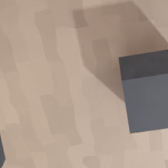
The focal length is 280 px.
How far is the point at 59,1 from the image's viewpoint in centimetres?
13.8

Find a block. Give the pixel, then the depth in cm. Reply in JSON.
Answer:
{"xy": [155, 91], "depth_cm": 12.4}

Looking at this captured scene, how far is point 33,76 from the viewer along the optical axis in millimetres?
157

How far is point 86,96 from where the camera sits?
0.16 meters

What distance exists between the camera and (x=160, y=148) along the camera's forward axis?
173mm

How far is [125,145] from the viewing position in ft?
0.57

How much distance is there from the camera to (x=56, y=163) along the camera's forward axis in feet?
0.60

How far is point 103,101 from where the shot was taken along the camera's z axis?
0.527 feet

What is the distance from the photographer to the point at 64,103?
0.534 ft
